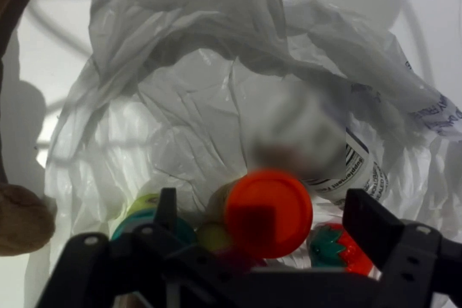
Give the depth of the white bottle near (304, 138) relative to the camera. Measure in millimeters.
The white bottle near (304, 138) sits about 184 millimeters away.
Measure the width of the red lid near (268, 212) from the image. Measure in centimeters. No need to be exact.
Something like 5 centimeters.
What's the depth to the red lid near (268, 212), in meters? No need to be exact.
I'd say 0.17 meters.
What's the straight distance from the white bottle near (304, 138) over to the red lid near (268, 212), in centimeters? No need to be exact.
roughly 5 centimeters
